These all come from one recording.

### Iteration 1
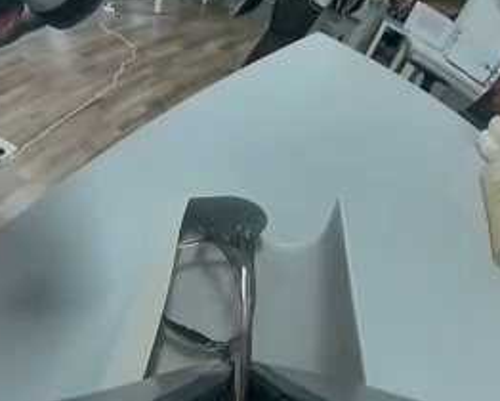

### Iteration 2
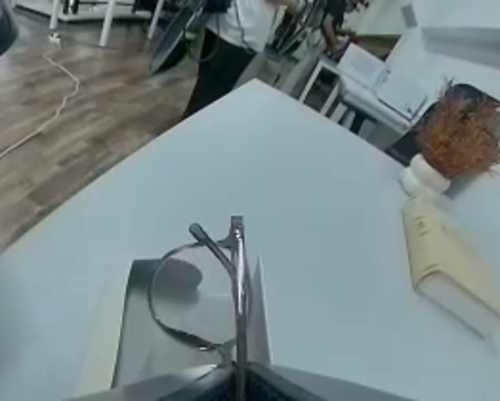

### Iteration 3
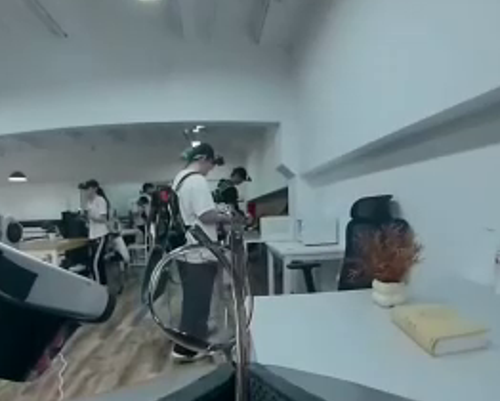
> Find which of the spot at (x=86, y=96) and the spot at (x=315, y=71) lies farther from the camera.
spot at (x=86, y=96)
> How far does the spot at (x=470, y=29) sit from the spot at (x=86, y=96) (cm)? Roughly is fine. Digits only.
352
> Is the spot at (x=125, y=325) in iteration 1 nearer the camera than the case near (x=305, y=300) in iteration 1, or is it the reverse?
spot at (x=125, y=325) in iteration 1
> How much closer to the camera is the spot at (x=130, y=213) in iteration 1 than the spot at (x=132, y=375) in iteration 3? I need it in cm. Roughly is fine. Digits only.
146
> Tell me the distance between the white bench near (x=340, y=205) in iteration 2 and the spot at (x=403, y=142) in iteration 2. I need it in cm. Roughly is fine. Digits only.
129
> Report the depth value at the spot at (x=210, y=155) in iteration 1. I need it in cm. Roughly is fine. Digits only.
23
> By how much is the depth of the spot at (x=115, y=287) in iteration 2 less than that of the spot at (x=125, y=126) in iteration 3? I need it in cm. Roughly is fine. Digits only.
307
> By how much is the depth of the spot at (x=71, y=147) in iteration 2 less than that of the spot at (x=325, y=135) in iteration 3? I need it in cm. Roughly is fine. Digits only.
111
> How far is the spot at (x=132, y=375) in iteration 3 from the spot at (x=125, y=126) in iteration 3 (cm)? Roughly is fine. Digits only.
268
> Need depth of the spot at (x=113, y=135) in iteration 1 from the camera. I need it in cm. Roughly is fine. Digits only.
131
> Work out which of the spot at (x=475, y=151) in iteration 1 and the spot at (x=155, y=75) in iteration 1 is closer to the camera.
spot at (x=475, y=151) in iteration 1
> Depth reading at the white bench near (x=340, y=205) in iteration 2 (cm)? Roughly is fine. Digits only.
41
